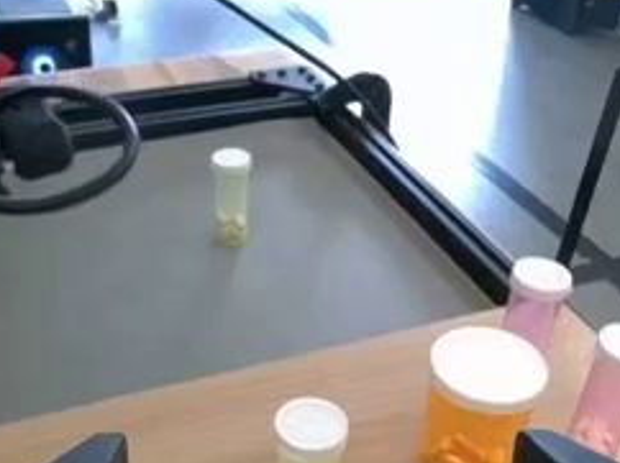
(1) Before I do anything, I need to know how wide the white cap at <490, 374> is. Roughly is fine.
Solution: Close to 0.04 meters.
